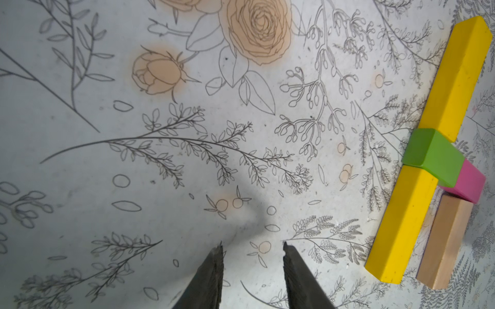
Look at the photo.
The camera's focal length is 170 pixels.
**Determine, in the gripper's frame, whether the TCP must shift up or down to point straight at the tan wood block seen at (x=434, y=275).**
Move the gripper down.

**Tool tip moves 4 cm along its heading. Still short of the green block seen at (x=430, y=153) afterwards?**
yes

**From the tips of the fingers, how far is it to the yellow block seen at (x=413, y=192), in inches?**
Close to 5.4 in.

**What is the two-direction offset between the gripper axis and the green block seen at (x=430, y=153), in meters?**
It's 0.143 m to the right and 0.027 m up in the gripper's frame.

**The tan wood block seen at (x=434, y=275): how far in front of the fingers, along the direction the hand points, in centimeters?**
Approx. 4.2 cm.

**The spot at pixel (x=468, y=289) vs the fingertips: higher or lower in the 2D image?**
The spot at pixel (x=468, y=289) is lower in the 2D image.

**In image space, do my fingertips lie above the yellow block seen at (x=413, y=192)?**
No.

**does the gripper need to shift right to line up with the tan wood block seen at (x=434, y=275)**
yes

